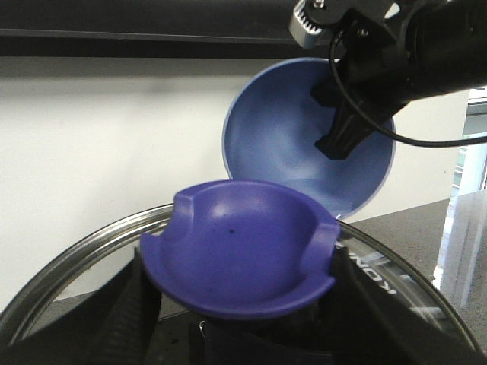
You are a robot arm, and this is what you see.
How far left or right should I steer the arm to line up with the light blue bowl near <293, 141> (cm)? 5 to the right
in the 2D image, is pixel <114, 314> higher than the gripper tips no
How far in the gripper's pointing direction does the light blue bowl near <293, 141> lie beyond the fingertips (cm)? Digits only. 23
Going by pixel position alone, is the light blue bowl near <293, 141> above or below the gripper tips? above
